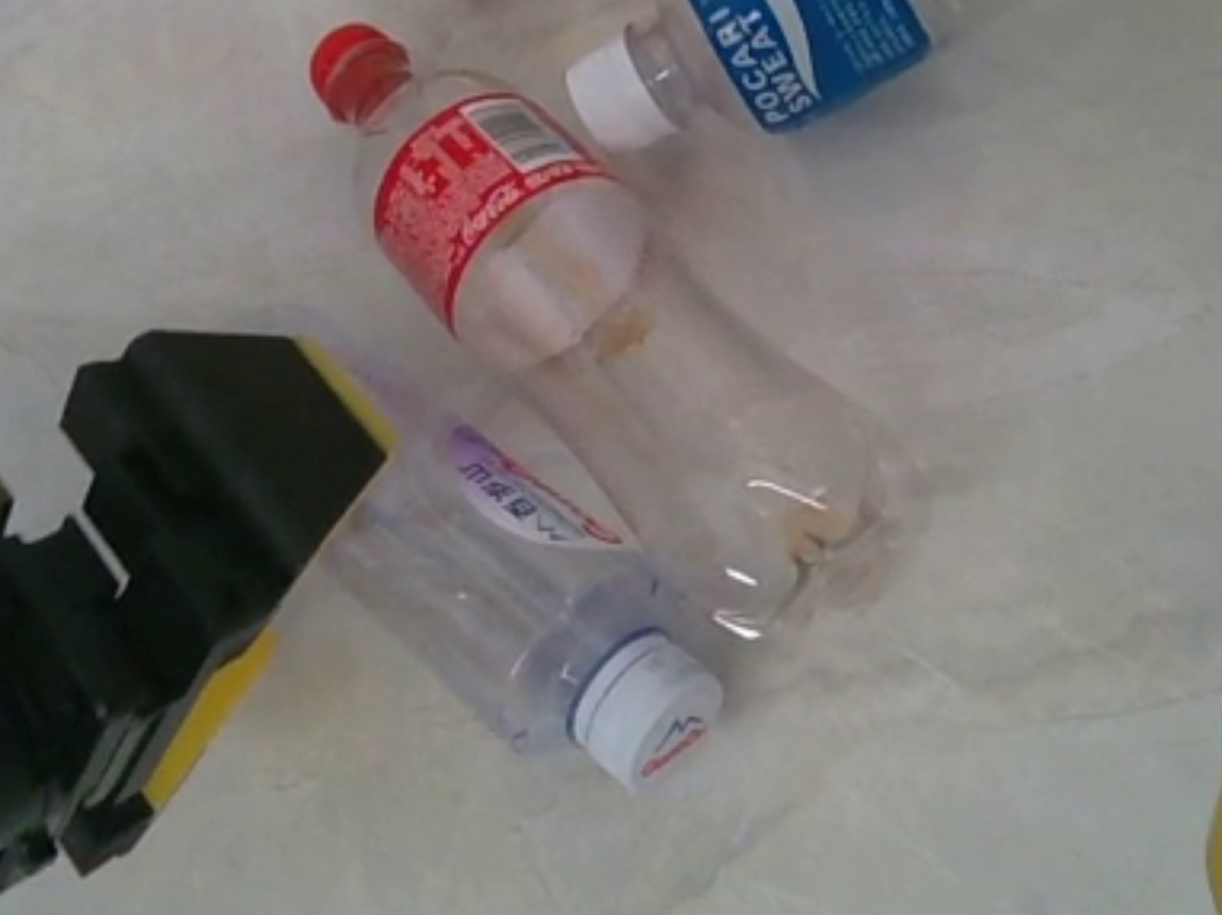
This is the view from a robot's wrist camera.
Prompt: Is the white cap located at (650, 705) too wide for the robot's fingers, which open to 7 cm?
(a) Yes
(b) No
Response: b

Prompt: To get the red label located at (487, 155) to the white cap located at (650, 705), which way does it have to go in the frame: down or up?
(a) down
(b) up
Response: a

